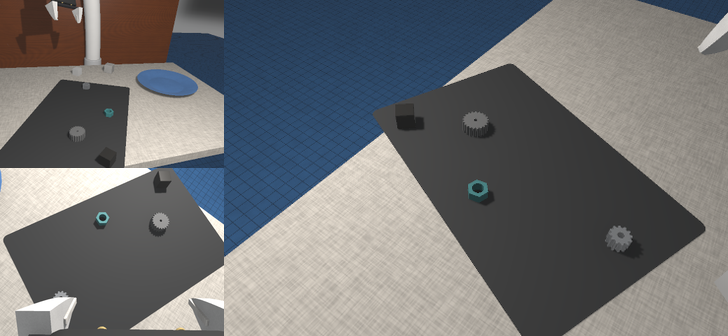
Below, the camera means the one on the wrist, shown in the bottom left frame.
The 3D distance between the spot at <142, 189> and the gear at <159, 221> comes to 9.7 cm.
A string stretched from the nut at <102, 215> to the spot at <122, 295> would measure 18.0 cm.
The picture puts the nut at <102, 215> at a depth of 41.4 cm.
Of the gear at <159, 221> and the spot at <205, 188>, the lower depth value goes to the gear at <159, 221>.
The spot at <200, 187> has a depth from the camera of 130.0 cm.
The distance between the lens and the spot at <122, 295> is 38.4 cm.
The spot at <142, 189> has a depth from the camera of 45.4 cm.
